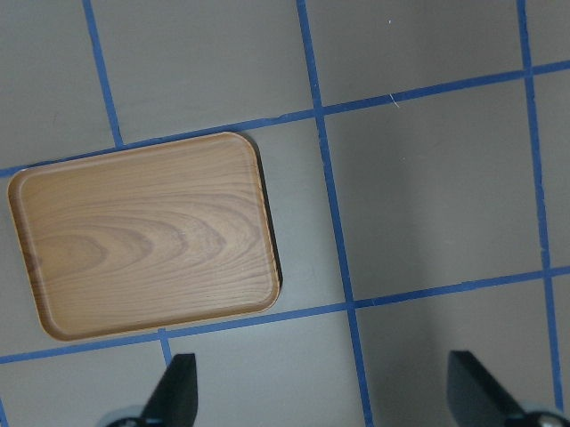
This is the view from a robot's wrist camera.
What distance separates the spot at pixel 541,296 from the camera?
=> 0.50 meters.
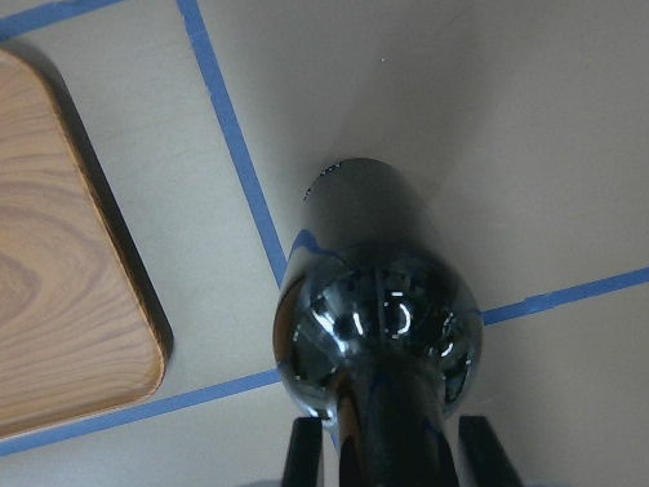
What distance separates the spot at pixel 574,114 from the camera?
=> 0.32 meters.
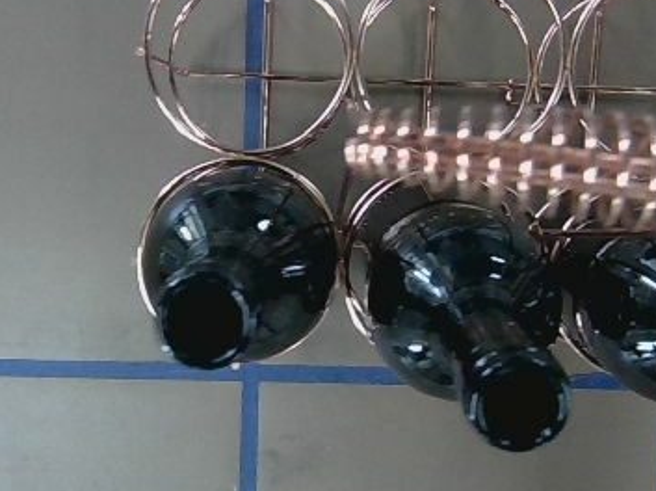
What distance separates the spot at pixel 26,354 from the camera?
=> 0.48 meters.
